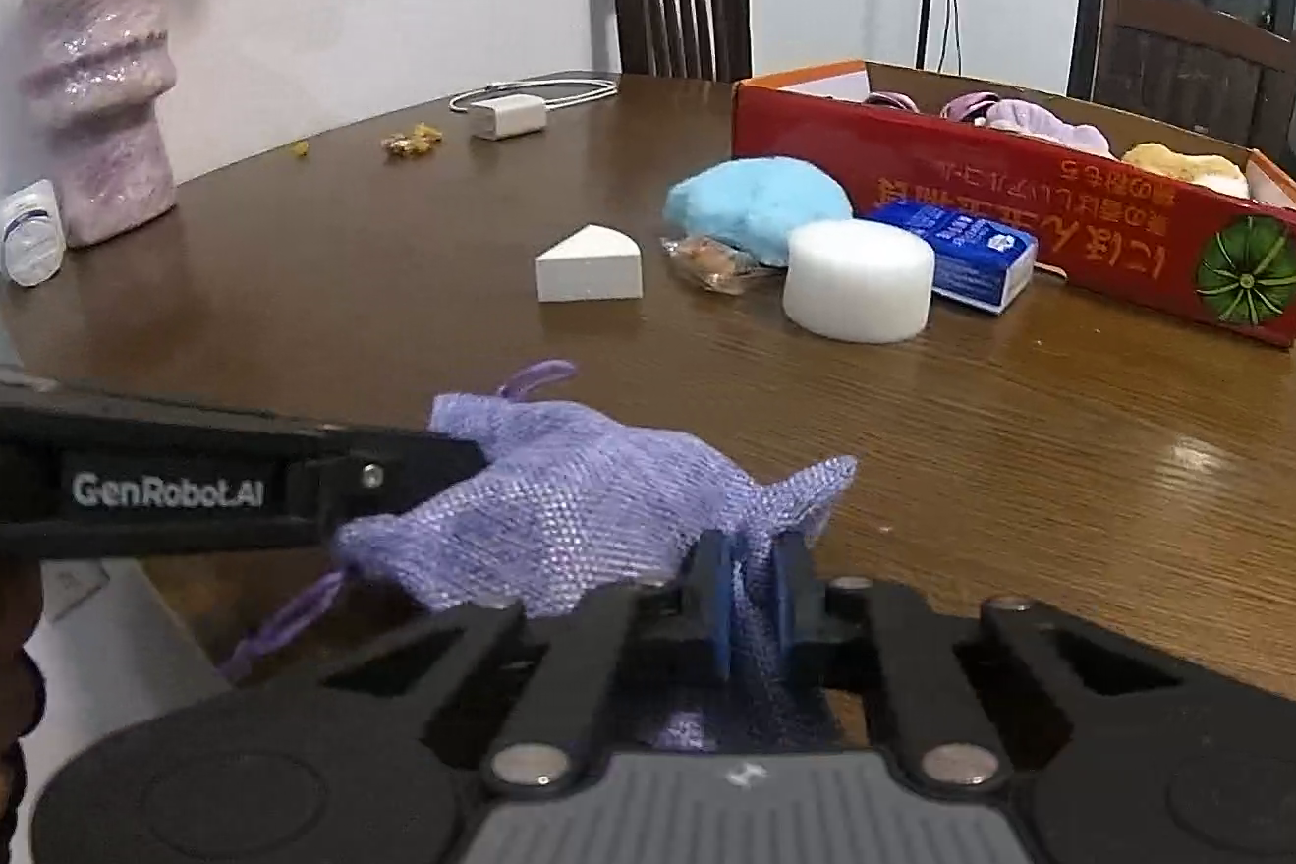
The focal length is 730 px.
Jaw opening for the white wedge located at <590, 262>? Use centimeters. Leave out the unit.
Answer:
4.4
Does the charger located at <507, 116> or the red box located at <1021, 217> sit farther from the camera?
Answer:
charger
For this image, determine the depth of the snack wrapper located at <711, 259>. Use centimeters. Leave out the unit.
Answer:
30.8
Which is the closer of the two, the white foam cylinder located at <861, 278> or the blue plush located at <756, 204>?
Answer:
white foam cylinder
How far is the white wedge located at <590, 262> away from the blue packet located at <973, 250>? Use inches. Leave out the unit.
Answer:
6.4
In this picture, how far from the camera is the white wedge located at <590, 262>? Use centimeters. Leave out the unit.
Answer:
29.0
